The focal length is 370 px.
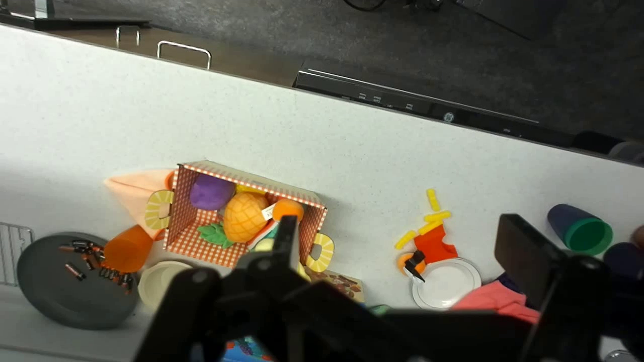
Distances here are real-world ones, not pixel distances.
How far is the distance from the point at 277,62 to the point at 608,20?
131.0 cm

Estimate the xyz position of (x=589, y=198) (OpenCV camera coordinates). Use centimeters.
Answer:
(54.7, 3.5, 75.7)

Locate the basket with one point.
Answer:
[251, 185]

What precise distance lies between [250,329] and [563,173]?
31.48 inches

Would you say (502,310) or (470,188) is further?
(502,310)

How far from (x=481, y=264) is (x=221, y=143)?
611 millimetres

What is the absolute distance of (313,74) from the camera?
2.436ft

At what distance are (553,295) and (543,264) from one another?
0.122 ft

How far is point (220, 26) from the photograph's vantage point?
1451mm

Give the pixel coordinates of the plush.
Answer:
[264, 244]

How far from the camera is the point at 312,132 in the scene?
701mm

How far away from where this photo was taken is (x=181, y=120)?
69.5 cm

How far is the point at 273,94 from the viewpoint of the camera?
0.674 meters

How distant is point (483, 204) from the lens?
758mm

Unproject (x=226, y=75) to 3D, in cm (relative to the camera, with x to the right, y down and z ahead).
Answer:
(-17.2, -19.1, 66.1)

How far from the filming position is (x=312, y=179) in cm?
73.8

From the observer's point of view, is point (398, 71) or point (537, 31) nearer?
point (537, 31)

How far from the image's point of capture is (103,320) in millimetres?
839

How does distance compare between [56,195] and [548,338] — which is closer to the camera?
[548,338]
